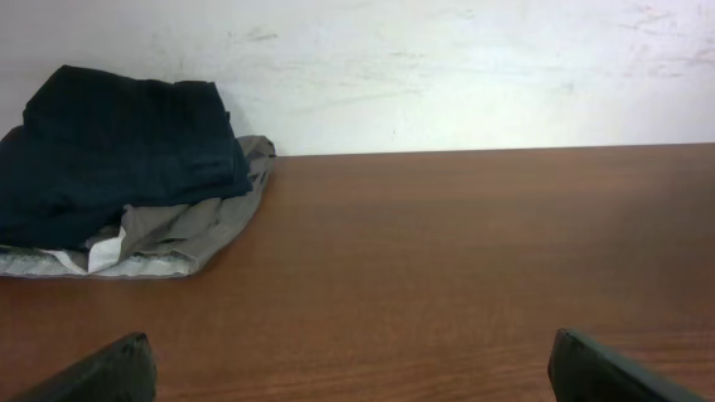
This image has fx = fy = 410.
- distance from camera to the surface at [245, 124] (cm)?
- 58.8 cm
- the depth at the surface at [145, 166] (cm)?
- 40.7 cm
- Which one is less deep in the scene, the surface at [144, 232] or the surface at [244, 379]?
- the surface at [244, 379]
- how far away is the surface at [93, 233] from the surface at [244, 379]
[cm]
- 21.9 cm
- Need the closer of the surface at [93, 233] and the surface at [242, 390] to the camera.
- the surface at [242, 390]
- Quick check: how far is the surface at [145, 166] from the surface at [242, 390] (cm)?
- 25.0 cm
